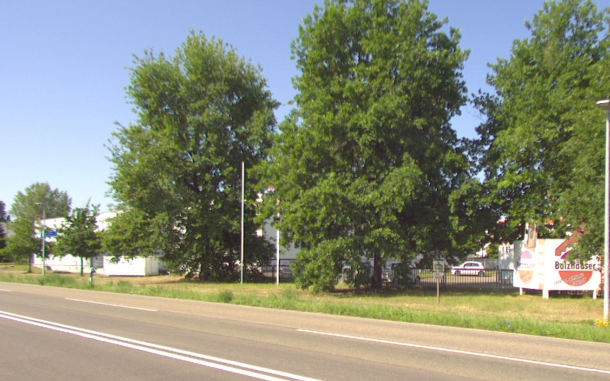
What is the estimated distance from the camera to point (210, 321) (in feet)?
41.1

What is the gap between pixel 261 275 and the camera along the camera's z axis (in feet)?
114

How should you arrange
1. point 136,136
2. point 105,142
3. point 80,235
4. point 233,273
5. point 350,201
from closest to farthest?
point 350,201, point 105,142, point 136,136, point 233,273, point 80,235

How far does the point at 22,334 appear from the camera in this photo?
10278mm

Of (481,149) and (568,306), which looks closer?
(568,306)

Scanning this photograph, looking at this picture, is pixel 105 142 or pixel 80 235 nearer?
pixel 105 142

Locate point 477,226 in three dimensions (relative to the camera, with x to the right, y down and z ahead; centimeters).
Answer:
(748, 150, 2283)

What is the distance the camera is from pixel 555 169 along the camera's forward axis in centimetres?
2197

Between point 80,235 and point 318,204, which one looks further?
point 80,235

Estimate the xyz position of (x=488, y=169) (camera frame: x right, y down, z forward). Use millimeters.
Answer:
(8340, -970, 23995)

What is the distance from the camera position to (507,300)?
20.3 m

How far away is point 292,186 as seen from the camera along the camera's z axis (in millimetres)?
24438

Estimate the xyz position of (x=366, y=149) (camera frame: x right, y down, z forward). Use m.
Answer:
(2.58, -1.66, 22.72)

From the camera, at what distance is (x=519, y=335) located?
10192 mm

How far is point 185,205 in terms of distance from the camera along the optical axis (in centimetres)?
3412

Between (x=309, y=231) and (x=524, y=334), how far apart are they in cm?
1325

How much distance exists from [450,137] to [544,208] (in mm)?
5613

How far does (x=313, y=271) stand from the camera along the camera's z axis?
21.5m

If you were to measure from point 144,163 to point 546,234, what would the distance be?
2131 cm

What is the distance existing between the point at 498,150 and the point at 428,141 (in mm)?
3542

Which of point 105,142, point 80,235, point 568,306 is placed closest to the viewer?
point 568,306

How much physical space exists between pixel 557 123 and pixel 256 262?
19.0 m

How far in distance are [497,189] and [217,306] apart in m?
13.2
